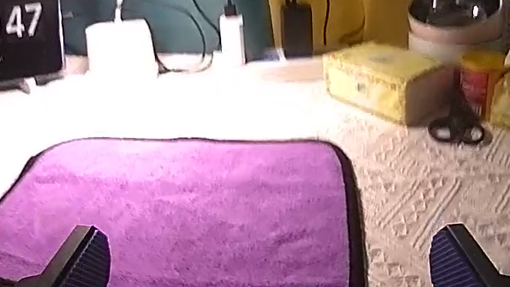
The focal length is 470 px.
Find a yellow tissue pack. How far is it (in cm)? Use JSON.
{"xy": [398, 85], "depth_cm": 45.6}
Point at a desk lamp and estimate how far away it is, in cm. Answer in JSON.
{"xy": [122, 44], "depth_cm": 60.9}
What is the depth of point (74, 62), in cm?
68.1
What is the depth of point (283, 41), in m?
0.61
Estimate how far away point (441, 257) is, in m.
0.11
